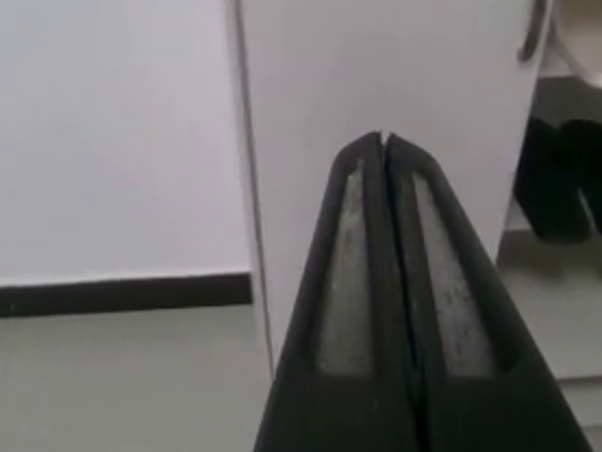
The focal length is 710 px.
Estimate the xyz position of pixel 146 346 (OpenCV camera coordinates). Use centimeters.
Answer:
(-22.1, 17.2, 104.0)

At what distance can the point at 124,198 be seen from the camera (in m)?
0.939

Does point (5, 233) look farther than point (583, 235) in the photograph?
Yes

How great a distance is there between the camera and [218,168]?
0.912 m

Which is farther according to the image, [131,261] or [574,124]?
[131,261]

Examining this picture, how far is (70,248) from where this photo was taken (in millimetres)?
999

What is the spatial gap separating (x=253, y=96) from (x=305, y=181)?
0.309ft

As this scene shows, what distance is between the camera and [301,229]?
2.036 ft

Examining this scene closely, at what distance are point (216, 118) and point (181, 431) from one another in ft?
1.359

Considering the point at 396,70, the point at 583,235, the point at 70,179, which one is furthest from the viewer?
the point at 70,179

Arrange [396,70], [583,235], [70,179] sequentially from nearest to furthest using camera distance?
[396,70], [583,235], [70,179]

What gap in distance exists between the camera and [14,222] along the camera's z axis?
3.148 feet

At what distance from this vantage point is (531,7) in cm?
49.3

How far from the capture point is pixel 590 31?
0.625 metres

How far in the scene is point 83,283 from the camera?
103.9cm

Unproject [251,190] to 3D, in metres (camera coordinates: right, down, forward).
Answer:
(-0.041, -0.030, 0.581)

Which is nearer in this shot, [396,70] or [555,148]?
[396,70]

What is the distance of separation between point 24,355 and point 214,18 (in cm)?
57.7

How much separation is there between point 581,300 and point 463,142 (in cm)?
44.2

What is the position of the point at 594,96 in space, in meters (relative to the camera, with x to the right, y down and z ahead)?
(0.356, -0.158, 0.848)

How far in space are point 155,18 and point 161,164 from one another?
0.203 m

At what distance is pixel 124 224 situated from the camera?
97.2cm

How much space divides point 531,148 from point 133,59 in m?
0.460
